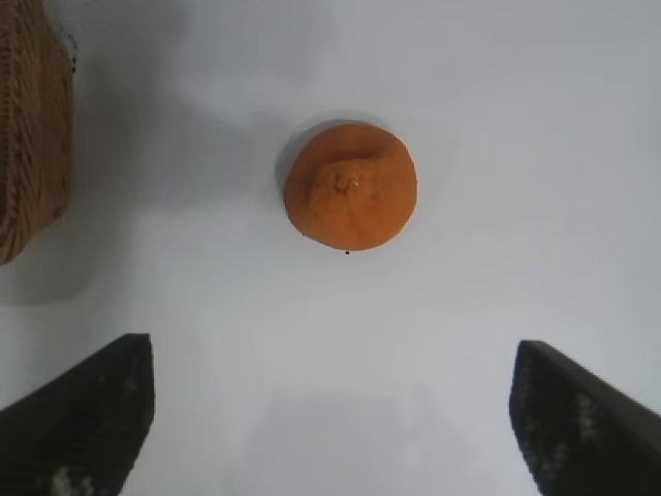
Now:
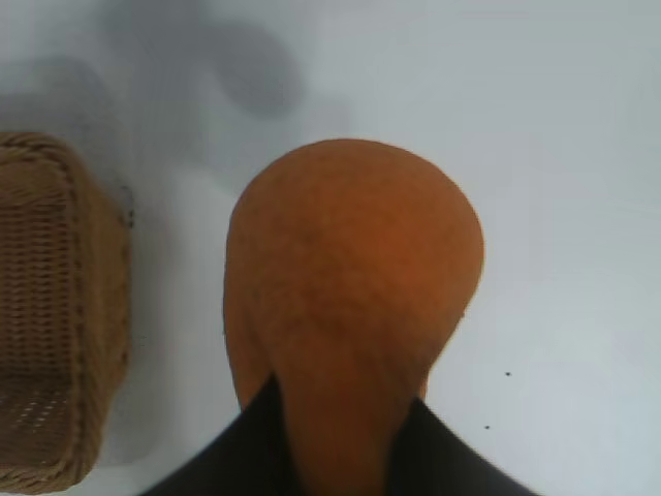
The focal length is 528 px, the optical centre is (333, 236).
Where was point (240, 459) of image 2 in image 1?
on the gripper
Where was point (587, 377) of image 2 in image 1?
[487, 182]
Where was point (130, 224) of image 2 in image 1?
[73, 69]
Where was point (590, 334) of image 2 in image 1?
[488, 143]
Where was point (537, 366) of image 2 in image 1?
[444, 175]
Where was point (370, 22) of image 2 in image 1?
out of view
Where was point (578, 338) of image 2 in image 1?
[479, 148]
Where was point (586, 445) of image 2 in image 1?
[489, 242]
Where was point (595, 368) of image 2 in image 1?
[494, 173]
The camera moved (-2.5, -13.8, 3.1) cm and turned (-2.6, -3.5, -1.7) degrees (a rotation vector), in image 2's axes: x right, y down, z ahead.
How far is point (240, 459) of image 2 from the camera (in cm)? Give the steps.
Same point in image 1: it moves with the camera, so can't triangulate
Depth by eye ≈ 7.2 cm
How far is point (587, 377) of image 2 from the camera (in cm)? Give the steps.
Same point in image 1: (487, 182)
Lens distortion: small
Without the rotation = (487, 182) rotated by (2.6, 3.5, 1.7) degrees = (526, 162)
Shift in y = 162 − 377 = -215 px
Pixels from centre = 162 − 236 = -74 px
Depth = (focal length × move down − pixels from centre × move ahead) ÷ shift = (528 × (-13.8) − (-74) × 3.1) ÷ (-215) = (-7286.4 − (-229.4)) ÷ (-215) = -7057 ÷ (-215) = 32.8 cm
